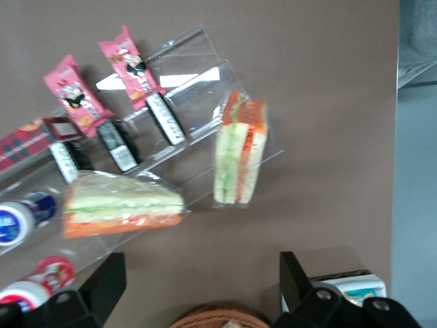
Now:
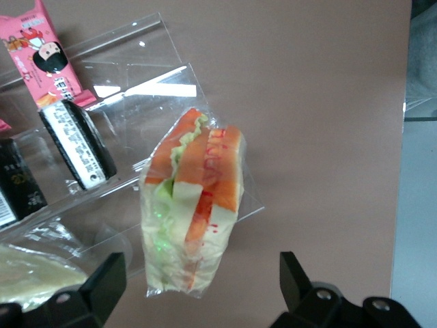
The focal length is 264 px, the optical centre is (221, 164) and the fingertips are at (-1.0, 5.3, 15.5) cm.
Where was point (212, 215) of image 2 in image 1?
[254, 139]
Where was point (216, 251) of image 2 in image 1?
[256, 163]
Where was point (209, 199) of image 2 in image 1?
[253, 131]
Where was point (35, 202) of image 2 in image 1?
[140, 157]
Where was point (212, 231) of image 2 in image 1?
[254, 149]
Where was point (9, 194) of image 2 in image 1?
[130, 150]
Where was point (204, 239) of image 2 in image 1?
[250, 153]
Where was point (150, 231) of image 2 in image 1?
[221, 154]
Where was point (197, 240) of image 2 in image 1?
[247, 154]
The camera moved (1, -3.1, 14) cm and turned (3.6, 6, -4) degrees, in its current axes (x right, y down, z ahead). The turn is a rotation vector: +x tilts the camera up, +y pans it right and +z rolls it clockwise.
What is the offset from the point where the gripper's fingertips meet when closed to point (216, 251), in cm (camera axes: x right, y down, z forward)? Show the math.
In image 1: (256, 163)
Lens distortion: small
With the camera's turn undone = (256, 163) rotated by (-3.6, -6, 4) degrees = (228, 181)
Parallax in y = 181 - 251 = -70 px
Pixels from centre = 181 - 164 = 17 px
Depth = (focal length × move down - pixels from centre × move ahead) / parallax = (264 × (-3.1) - 17 × 14) / (-70) = (-818.4 - 238) / (-70) = -1056.4 / (-70) = 15.1 cm
Right of the camera = (x - centre x) × depth / focal length = (216 - 221) × 15.1 / 264 = -0.3 cm
Down from the camera = (y - centre y) × depth / focal length = (251 - 164) × 15.1 / 264 = 5.0 cm
From the fingertips = (right, down, depth) - fingertips = (-0.3, 5.0, 15.1) - (-1.0, 5.3, 15.5) = (0.7, -0.3, -0.4) cm
Would the fingertips close on that exact spot? yes
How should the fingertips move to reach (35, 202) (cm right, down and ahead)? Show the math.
In image 1: (140, 157)
Lens distortion: small
With the camera's turn undone = (140, 157) rotated by (-3.6, -6, 4) degrees = (109, 167)
Parallax in x = 109 - 35 = 74 px
Pixels from centre = 109 - 221 = -112 px
Depth = (focal length × move right - pixels from centre × move ahead) / parallax = (264 × 1 - (-112) × 14) / 74 = (264 - (-1568)) / 74 = 1832 / 74 = 24.8 cm
Right of the camera ≈ -17.8 cm
Down from the camera ≈ 3.6 cm
From the fingertips = (right, down, depth) - fingertips = (-17.8, 3.6, 24.8) - (-1.0, 5.3, 15.5) = (-16.8, -1.7, 9.3) cm
Would the fingertips close on that exact spot? no
